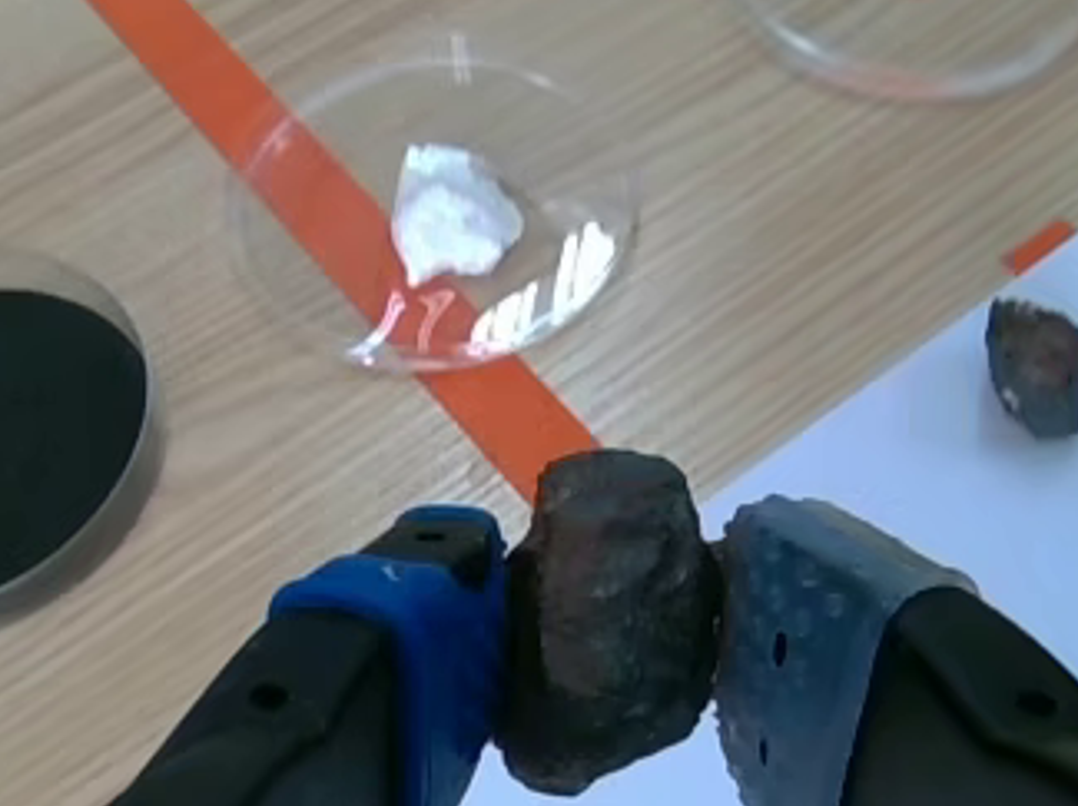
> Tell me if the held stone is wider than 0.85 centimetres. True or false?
True.
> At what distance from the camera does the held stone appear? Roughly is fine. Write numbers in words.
Twelve centimetres.
